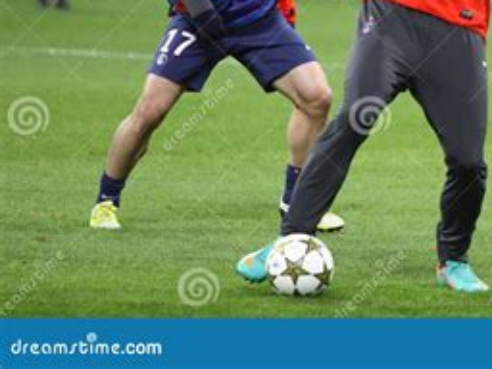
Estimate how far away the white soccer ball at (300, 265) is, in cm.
1628.1
